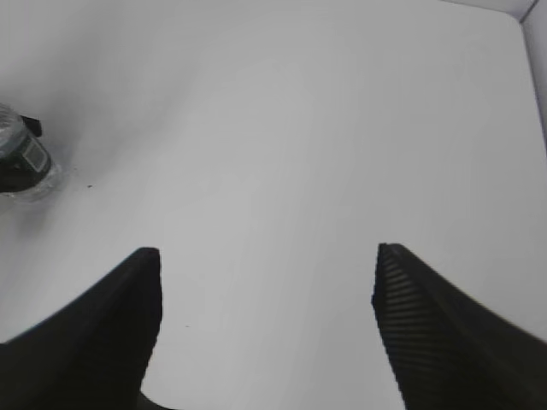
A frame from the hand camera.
the depth at the bottle (mm)?
Answer:
380
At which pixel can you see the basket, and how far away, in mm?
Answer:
not in the image
need distance the point at column 134, row 336 to the point at column 136, row 351
(in mm)
Answer:
4
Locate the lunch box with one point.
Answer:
can't see any lunch box
Is the point at column 330, row 132 nearer than 200 millimeters to the camera or not?
Answer:
nope
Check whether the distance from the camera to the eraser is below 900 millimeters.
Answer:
not in frame
